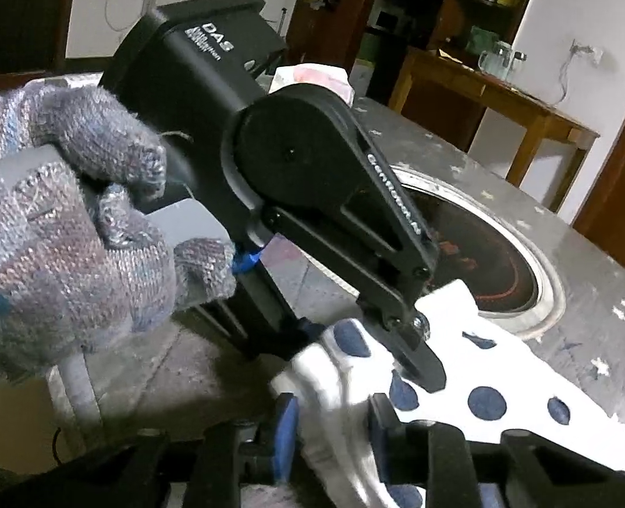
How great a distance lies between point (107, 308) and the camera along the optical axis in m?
0.103

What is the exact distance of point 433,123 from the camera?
2.721 m

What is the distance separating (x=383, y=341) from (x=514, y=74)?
7.708 feet

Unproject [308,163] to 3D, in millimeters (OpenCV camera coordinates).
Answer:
(-2, -30, 140)

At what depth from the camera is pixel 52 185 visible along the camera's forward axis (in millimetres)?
94

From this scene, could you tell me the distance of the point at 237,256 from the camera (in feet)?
0.544

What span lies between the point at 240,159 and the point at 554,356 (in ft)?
0.963

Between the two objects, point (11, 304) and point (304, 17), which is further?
point (304, 17)

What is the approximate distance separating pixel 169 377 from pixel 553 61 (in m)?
2.534

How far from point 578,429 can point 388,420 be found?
158 millimetres

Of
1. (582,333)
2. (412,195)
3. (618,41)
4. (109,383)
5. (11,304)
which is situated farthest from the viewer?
(618,41)

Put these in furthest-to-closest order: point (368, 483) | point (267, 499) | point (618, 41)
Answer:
point (618, 41), point (267, 499), point (368, 483)

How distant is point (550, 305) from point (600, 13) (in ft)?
7.475

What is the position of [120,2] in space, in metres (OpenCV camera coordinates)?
(-1.571, -2.091, 2.835)

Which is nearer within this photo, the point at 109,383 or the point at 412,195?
the point at 109,383

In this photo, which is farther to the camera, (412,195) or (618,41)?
(618,41)

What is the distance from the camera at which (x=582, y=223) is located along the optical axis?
201.1cm

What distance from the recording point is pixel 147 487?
2.49 inches

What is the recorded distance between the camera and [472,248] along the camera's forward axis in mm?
429

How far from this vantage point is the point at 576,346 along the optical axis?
1.061 ft

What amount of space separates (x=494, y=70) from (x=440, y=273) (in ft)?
6.666

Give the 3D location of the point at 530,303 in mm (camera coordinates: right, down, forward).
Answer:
(205, 43, 369)

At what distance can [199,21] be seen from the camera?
0.143m
